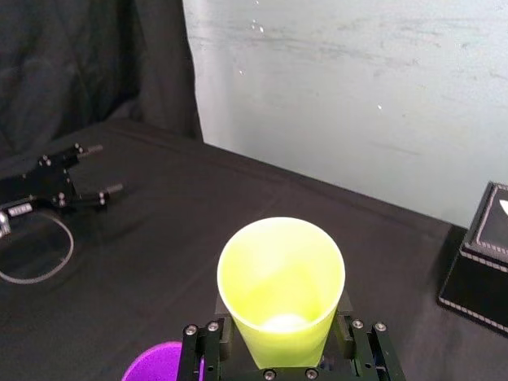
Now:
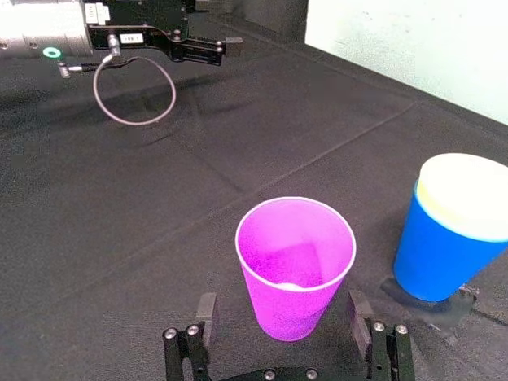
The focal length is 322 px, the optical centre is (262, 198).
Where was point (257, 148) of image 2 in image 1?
[157, 266]
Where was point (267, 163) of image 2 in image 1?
[166, 280]
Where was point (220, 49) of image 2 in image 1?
[103, 201]
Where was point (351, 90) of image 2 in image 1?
[235, 185]
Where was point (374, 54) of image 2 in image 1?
[263, 127]
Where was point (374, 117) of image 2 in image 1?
[255, 209]
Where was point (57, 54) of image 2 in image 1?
out of view
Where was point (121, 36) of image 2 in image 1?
[10, 210]
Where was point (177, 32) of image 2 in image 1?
[62, 196]
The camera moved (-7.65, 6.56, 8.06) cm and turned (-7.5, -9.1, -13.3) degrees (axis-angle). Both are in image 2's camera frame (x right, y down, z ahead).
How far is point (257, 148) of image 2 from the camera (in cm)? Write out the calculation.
Match in image 1: (157, 266)
Lens distortion: small
Corrected for the turn = (157, 266) rotated by (7.5, 9.1, 13.3) degrees = (205, 203)
Parallax in y = 203 − 148 = 55 px
Pixels from centre = 203 − 198 = 5 px
Depth = (focal length × move down − pixels from centre × move ahead) / parallax = (322 × 6.56 − 5 × 8.06) / 55 = (2112.32 − 40.3) / 55 = 2072.02 / 55 = 37.7 cm
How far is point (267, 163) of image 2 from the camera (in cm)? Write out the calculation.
Match in image 1: (166, 280)
Lens distortion: small
Corrected for the turn = (166, 280) rotated by (7.5, 9.1, 13.3) degrees = (210, 217)
Parallax in x = 210 − 267 = -57 px
Pixels from centre = 210 − 262 = -52 px
Depth = (focal length × move right − pixels from centre × move ahead) / parallax = (322 × (-7.65) − (-52) × 8.06) / (-57) = (-2463.3 − (-419.12)) / (-57) = -2044.18 / (-57) = 35.9 cm
